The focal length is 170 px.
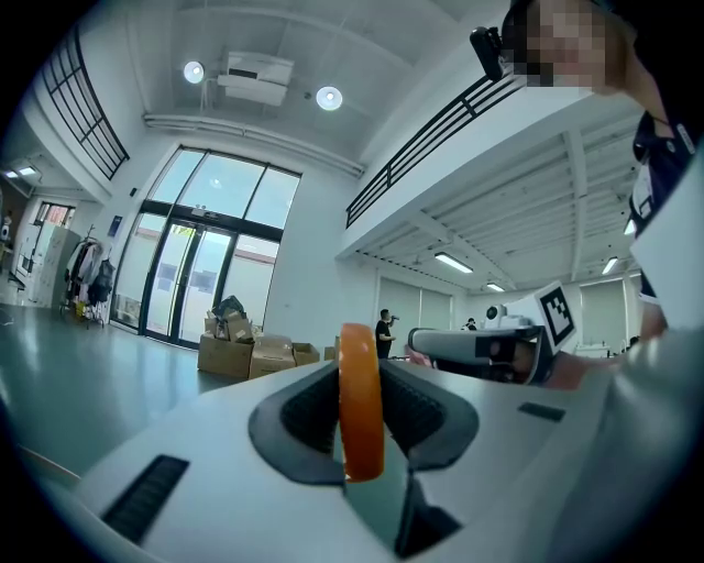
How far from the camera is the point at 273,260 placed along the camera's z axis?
3.310 meters

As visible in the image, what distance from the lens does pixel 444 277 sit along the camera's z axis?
16.166 ft

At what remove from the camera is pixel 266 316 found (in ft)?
9.370

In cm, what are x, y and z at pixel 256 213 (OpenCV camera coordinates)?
(-215.5, -149.2, 324.5)

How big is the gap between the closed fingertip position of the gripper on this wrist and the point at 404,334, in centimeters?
472.4

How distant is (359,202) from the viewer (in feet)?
11.419

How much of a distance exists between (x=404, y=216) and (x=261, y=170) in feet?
12.375

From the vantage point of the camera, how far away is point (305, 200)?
3.564 meters

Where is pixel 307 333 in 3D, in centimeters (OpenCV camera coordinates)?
(-91.8, 105.4, 314.3)

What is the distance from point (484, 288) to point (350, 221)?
4767mm

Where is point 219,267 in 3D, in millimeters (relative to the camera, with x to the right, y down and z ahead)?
(-2689, -261, 2793)

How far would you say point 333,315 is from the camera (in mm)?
3458

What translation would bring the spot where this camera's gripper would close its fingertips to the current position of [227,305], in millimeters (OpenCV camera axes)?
(-2052, 342, 2180)

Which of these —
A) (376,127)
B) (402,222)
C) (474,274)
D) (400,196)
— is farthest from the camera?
(474,274)

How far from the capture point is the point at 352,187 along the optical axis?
4201mm

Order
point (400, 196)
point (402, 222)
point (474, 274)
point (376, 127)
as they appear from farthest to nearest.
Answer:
point (474, 274) > point (376, 127) > point (402, 222) > point (400, 196)

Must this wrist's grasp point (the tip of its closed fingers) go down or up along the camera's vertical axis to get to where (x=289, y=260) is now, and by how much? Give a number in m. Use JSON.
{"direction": "up", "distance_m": 0.473}

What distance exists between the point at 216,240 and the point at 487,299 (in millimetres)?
8307

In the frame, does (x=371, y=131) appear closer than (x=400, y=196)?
No

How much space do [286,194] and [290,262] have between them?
5.949ft

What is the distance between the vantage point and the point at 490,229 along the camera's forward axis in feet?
7.101

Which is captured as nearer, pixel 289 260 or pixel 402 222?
pixel 402 222

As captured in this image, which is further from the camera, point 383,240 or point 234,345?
point 383,240

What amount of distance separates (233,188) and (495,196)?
4.867 m

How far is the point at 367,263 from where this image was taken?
4.021 m

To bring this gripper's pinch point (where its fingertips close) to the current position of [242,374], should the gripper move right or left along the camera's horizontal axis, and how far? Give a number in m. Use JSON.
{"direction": "left", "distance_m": 1.657}

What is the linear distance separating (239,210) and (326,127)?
10.221 ft
